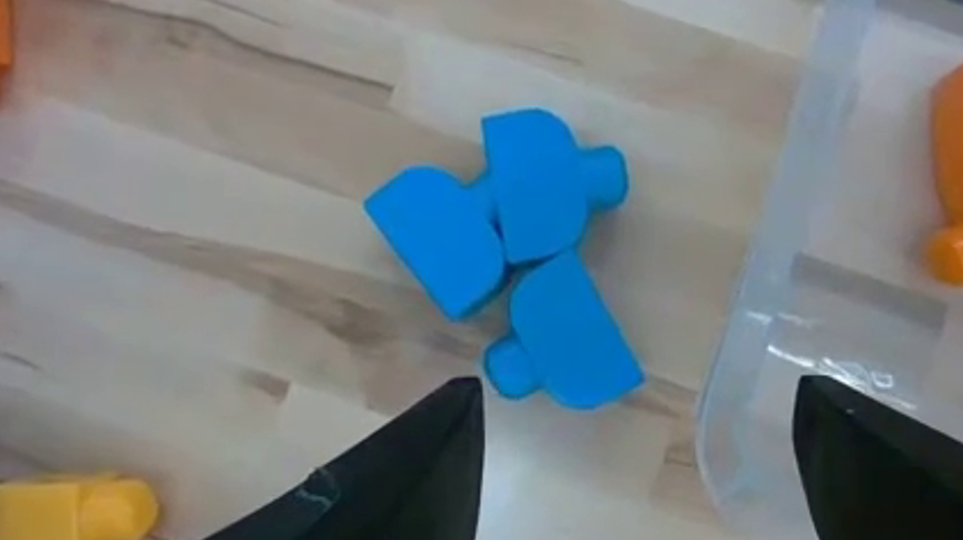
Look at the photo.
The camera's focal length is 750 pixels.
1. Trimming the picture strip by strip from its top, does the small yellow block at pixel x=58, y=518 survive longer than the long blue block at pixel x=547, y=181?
yes
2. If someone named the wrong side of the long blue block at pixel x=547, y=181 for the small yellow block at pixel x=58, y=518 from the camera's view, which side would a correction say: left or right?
left
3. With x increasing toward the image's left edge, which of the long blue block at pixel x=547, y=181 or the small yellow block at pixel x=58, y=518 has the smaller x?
the long blue block
